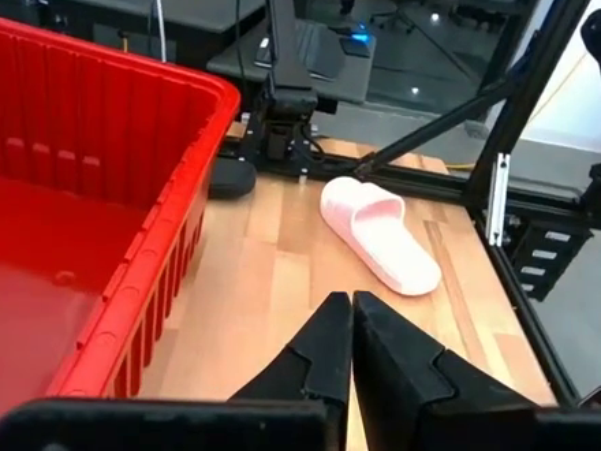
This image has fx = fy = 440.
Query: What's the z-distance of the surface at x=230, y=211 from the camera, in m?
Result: 0.661 m.
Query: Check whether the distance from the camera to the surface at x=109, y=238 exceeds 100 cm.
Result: No.
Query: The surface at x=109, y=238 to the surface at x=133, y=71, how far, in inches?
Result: 7.9 in.
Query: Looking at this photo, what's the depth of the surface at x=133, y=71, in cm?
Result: 49.9 cm.
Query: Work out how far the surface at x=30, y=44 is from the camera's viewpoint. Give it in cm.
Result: 48.9 cm.
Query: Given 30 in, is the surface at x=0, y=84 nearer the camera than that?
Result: Yes.
